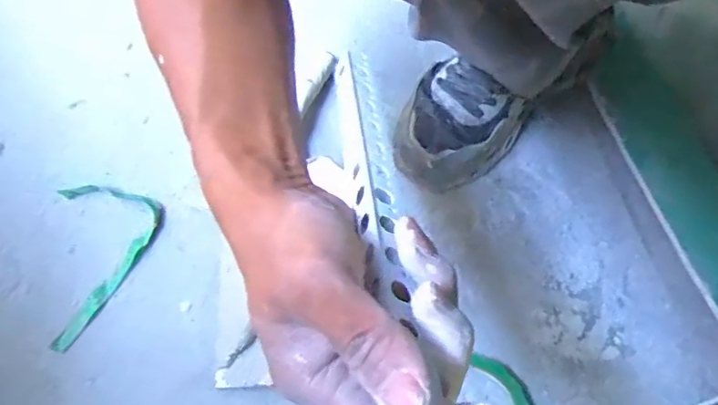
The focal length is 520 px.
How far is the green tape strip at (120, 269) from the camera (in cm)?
50.1
